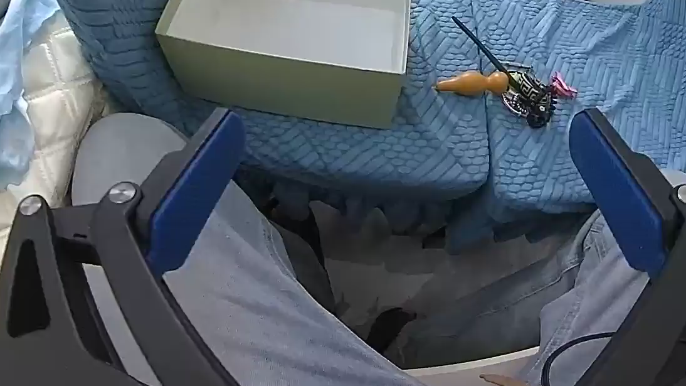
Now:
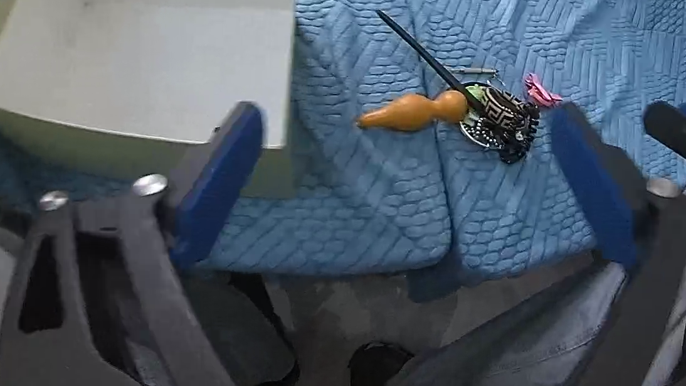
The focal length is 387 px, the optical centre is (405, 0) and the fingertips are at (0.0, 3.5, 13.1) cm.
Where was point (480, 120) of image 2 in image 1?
[516, 95]
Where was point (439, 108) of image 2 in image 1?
[490, 82]
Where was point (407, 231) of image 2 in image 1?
[460, 160]
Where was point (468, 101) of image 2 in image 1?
[509, 81]
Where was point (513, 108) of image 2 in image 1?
[539, 88]
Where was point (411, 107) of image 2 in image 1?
[471, 79]
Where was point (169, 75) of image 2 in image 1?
[304, 45]
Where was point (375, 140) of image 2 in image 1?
[445, 99]
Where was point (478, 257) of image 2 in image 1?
[506, 186]
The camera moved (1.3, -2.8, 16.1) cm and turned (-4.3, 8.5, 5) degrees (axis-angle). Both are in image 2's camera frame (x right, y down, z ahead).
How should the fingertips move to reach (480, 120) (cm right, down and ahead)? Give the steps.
Match in image 1: (516, 95)
Lens distortion: small
With the camera's turn undone = (516, 95) rotated by (4.3, -8.5, -5) degrees = (461, 55)
Disparity in y = 55 - 120 = -65 px
Pixels from centre = 55 - 0 = 55 px
Depth = (focal length · move down - pixels from centre · move ahead) / disparity = (387 · (-2.8) - 55 · 16.1) / (-65) = (-1083.6 - 885.5) / (-65) = -1969.1 / (-65) = 30.3 cm
Right of the camera ≈ 6.2 cm
Down from the camera ≈ 9.9 cm
Offset = (right, down, depth) - fingertips = (6.2, 9.9, 30.3) - (0.0, 3.5, 13.1) = (6.2, 6.4, 17.2) cm
Between the fingers? no
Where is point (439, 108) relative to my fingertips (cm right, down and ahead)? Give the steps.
Match in image 1: (490, 82)
Lens distortion: small
With the camera's turn undone = (490, 82) rotated by (4.3, -8.5, -5) degrees = (436, 46)
Disparity in y = 46 - 108 = -62 px
Pixels from centre = 46 - 0 = 46 px
Depth = (focal length · move down - pixels from centre · move ahead) / disparity = (387 · (-2.8) - 46 · 16.1) / (-62) = (-1083.6 - 740.6) / (-62) = -1824.2 / (-62) = 29.4 cm
Right of the camera ≈ 2.6 cm
Down from the camera ≈ 8.5 cm
Offset = (right, down, depth) - fingertips = (2.6, 8.5, 29.4) - (0.0, 3.5, 13.1) = (2.6, 5.0, 16.3) cm
Between the fingers? no
